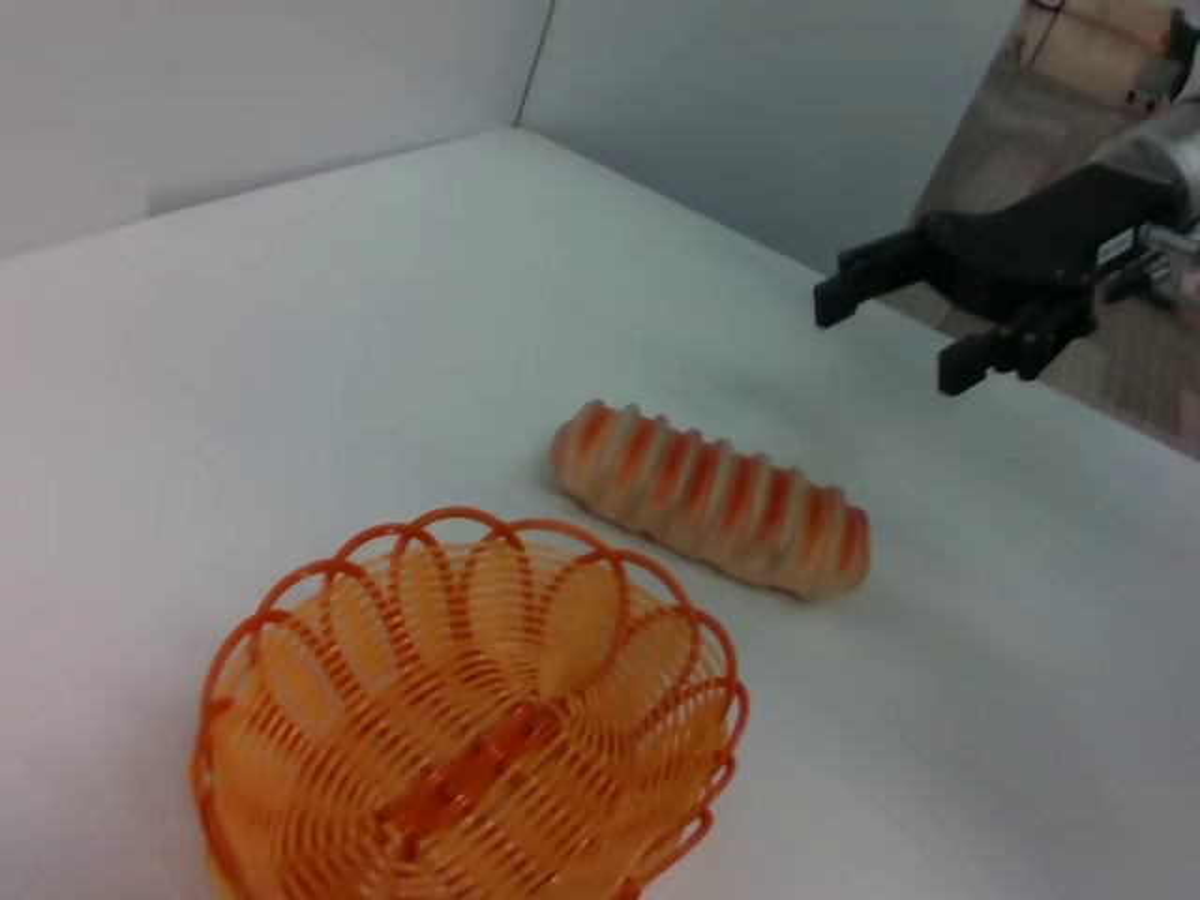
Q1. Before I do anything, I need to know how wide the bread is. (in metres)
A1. About 0.051 m.

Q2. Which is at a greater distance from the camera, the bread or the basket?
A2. The bread.

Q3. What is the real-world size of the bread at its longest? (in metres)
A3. About 0.142 m.

